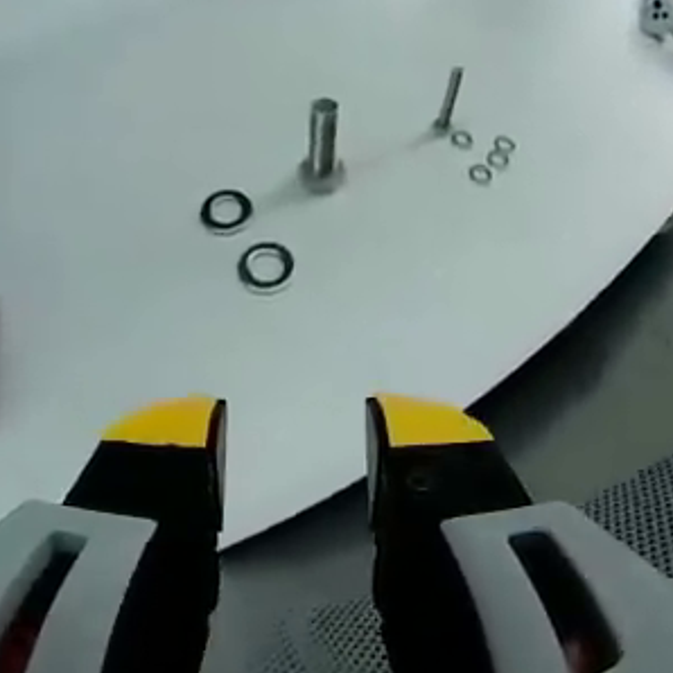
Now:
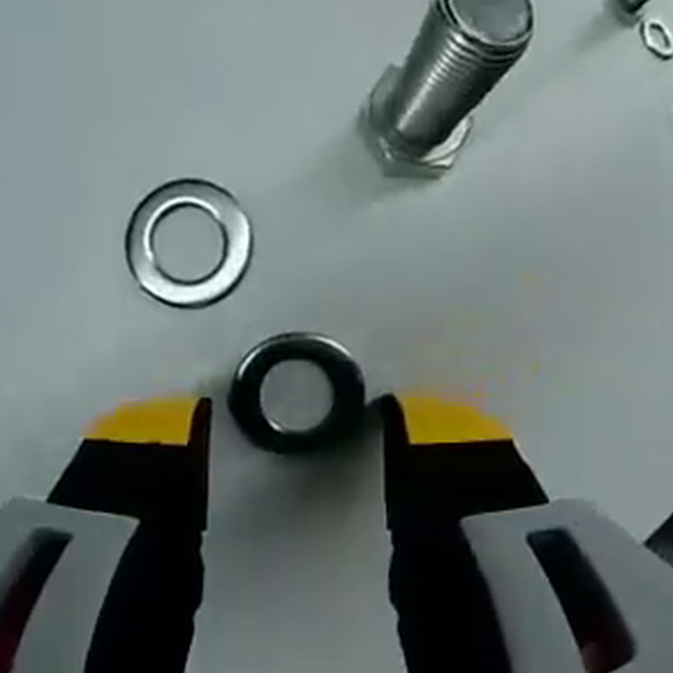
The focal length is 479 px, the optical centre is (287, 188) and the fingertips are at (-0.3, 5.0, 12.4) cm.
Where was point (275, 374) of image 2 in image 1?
[259, 257]
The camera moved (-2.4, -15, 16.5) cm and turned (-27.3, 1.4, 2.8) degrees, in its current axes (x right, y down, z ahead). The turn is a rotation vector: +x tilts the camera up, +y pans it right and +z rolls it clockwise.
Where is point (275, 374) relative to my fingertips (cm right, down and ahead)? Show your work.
In image 1: (259, 257)
Lens distortion: small
Without the rotation = (259, 257) rotated by (27.3, -1.4, -2.8) degrees = (243, 24)
Disparity in y = 24 - 374 = -350 px
Pixels from centre = 24 - 188 = -164 px
Depth = (focal length * move down - pixels from centre * move ahead) / disparity = (479 * (-15) - (-164) * 16.5) / (-350) = (-7185 - (-2706)) / (-350) = -4479 / (-350) = 12.8 cm
Right of the camera: about -0.3 cm
Down from the camera: about 5.2 cm
Offset = (right, down, depth) - fingertips = (-0.3, 5.2, 12.8) - (-0.3, 5.0, 12.4) = (0.0, 0.2, 0.4) cm
Is that point where the fingertips would close? yes
